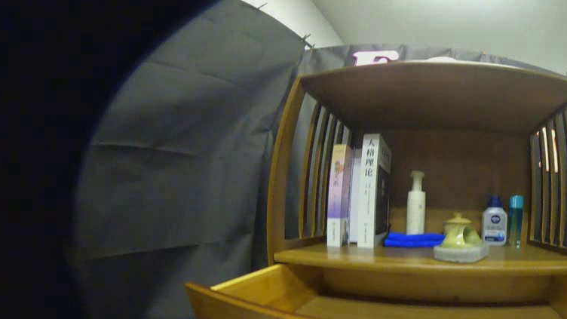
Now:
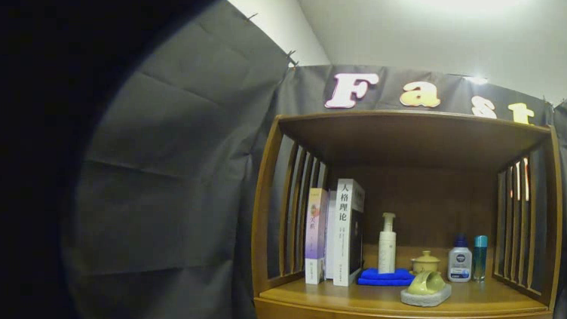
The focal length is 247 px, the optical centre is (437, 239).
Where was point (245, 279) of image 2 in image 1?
[266, 254]
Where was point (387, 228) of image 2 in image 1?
[416, 187]
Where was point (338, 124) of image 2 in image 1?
[361, 80]
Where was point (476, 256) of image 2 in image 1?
[512, 217]
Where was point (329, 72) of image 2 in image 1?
[347, 52]
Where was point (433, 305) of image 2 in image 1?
[471, 261]
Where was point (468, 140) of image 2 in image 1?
[499, 94]
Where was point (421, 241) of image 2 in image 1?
[452, 205]
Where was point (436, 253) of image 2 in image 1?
[469, 215]
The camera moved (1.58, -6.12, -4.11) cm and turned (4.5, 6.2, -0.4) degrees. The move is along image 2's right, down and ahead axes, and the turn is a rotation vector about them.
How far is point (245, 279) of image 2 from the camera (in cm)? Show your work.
Match in image 1: (266, 254)
Lens distortion: too large to triangulate
Depth ≈ 75.6 cm
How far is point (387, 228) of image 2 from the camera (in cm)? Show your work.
Match in image 1: (416, 187)
Lens distortion: too large to triangulate
Depth ≈ 62.9 cm
